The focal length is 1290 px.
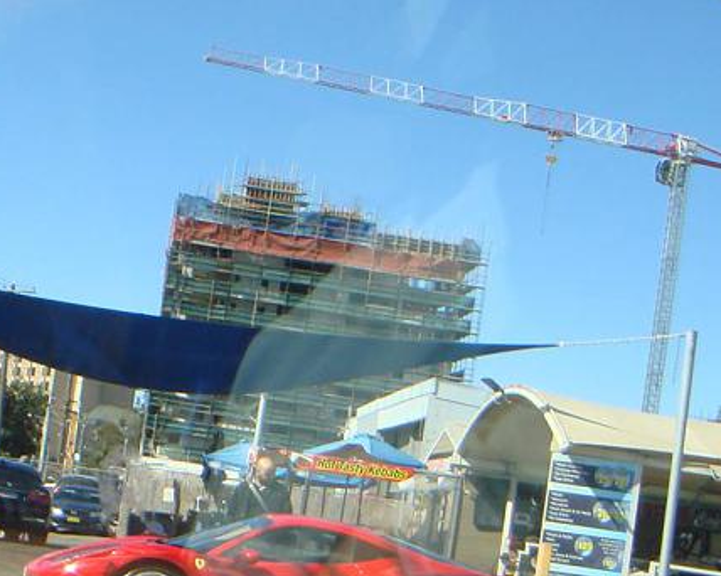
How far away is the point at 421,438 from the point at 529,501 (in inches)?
199

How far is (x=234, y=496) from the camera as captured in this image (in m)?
13.6

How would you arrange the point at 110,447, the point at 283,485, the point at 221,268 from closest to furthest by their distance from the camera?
the point at 283,485, the point at 221,268, the point at 110,447

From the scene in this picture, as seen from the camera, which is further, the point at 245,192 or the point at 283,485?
the point at 245,192

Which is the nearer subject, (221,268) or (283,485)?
(283,485)

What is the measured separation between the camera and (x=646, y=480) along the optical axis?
2083 cm

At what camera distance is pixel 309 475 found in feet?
64.4

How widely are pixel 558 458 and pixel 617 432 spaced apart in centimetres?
101

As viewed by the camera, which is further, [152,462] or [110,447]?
[110,447]

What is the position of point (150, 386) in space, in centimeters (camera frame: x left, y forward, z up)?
(197, 1205, -93)

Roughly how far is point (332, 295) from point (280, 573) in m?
6.23

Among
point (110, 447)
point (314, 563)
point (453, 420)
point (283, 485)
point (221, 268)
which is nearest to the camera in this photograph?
point (314, 563)

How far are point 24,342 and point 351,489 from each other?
1177cm

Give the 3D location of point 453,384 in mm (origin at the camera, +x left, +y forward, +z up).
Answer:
(-1981, 27205, -2053)

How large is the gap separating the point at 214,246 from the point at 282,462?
3.62m

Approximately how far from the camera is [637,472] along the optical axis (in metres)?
18.2

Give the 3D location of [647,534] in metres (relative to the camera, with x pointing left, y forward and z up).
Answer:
(-5.09, 22.71, -4.37)

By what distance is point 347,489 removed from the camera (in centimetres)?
2226

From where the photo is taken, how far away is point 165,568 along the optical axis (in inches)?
431

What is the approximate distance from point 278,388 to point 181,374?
995 millimetres

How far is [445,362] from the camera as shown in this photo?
41.9ft

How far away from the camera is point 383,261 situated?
18471mm

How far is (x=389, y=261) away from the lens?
18.6 metres
